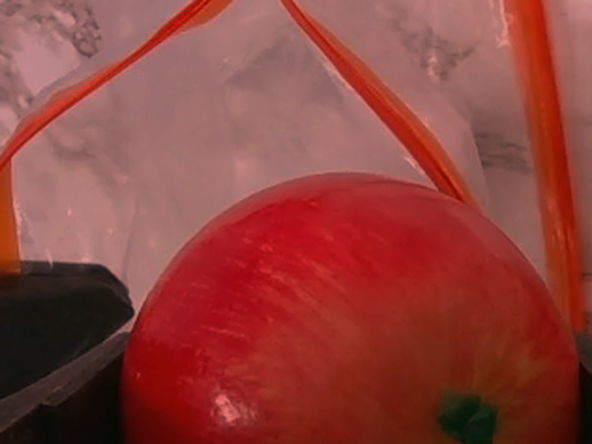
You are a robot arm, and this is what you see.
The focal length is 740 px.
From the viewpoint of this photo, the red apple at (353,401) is four inches away.
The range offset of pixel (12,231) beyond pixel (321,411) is four inches.
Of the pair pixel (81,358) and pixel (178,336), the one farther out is pixel (81,358).
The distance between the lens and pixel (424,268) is four inches.
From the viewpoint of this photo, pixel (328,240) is four inches away.
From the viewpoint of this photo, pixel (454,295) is four inches away.
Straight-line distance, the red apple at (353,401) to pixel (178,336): one inch.
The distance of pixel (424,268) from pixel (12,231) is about five inches.
